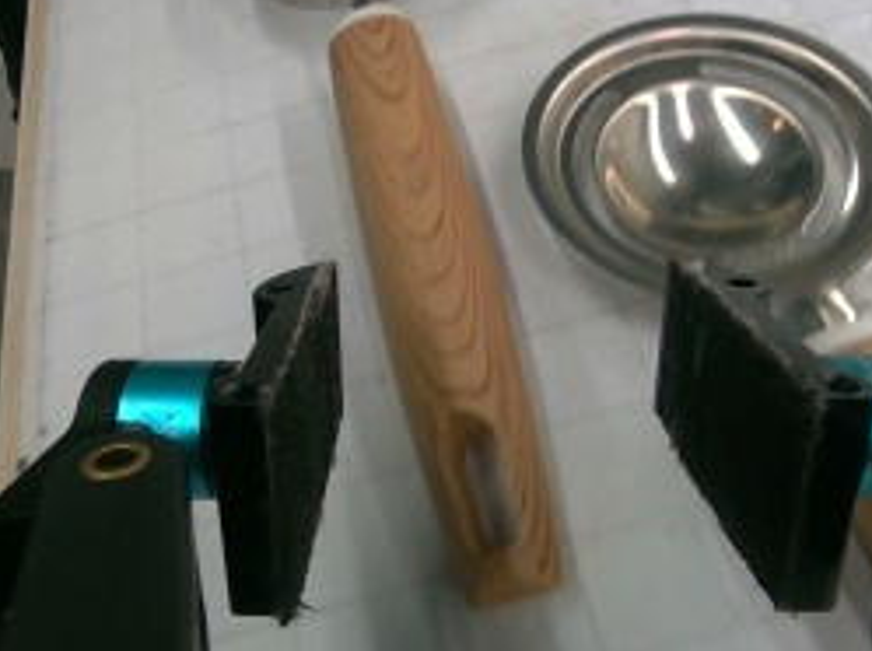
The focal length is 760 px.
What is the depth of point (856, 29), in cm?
17.7
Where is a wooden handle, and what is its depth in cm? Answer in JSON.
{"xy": [425, 232], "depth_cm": 14.3}
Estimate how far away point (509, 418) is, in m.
0.126
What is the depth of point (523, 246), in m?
0.159
